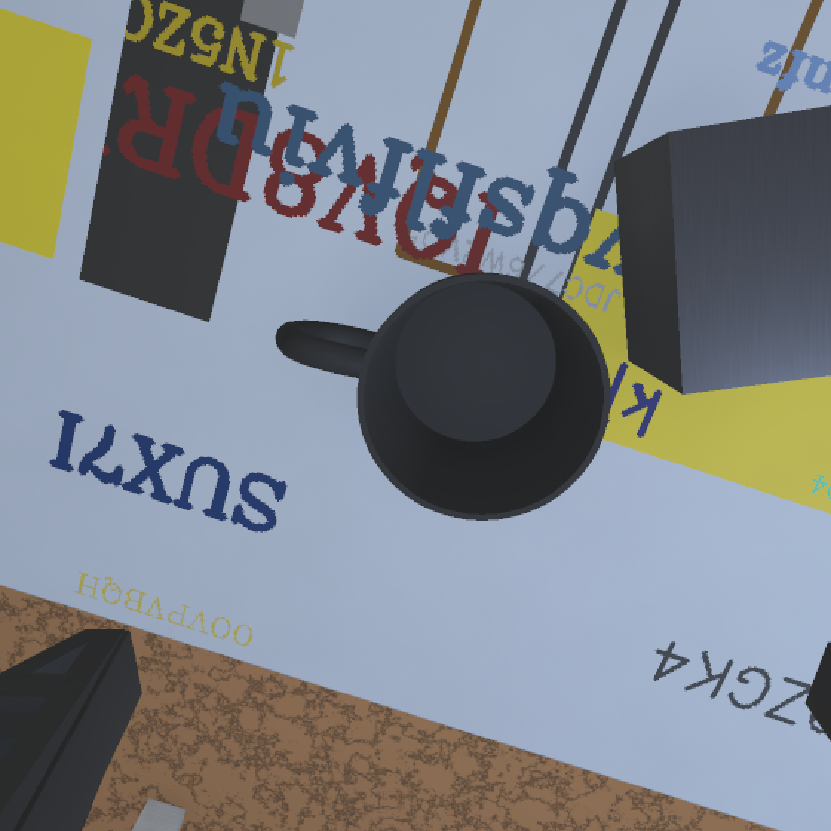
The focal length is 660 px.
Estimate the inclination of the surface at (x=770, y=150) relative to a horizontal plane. about 0 deg
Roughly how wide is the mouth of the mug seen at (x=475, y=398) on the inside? about 71 mm
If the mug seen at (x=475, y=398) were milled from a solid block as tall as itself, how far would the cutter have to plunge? about 69 mm
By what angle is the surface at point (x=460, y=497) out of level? about 89 deg
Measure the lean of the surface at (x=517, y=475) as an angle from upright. about 2 deg
